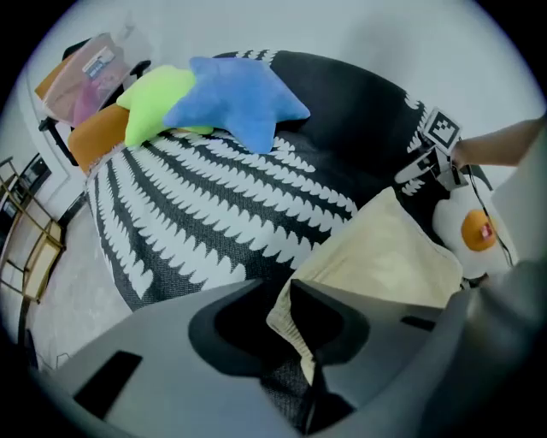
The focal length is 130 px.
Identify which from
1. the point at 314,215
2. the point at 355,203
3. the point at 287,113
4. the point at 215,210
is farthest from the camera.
the point at 287,113

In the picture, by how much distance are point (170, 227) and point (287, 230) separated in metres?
0.16

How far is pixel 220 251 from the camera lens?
14.3 cm

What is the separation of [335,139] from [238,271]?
0.42 metres

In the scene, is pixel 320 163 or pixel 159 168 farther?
pixel 320 163

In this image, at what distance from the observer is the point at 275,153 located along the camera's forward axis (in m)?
0.27

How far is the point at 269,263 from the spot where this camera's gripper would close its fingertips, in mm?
38

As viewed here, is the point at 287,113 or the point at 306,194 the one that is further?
the point at 287,113

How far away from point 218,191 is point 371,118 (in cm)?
43.2

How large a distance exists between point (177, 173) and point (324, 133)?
40.0 centimetres

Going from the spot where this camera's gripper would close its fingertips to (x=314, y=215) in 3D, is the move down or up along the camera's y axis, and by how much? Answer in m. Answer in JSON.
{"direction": "up", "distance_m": 0.060}

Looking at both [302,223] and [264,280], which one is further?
[302,223]

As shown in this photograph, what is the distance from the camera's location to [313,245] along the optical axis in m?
0.17

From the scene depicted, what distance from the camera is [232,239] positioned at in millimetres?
153

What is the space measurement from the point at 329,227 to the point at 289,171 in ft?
0.45

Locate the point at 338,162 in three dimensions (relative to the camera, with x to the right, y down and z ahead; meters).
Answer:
(0.173, -0.154, 0.315)

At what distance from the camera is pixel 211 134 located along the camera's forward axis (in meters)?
0.29

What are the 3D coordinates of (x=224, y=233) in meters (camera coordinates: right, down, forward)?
(-0.063, 0.019, 0.155)

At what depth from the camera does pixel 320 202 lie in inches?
8.45

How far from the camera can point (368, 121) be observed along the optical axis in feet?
0.85

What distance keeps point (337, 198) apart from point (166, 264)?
0.940ft

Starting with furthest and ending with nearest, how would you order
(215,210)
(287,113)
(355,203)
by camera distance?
(287,113) → (355,203) → (215,210)

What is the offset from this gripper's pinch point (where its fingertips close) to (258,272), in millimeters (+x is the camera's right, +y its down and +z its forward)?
(-26, 6, 28)

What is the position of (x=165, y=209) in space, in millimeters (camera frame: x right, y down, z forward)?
(-164, -15, 159)

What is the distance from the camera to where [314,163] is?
288mm

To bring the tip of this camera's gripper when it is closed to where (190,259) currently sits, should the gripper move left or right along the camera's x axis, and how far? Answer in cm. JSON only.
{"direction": "left", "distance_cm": 10.8}

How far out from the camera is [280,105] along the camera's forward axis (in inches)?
9.94
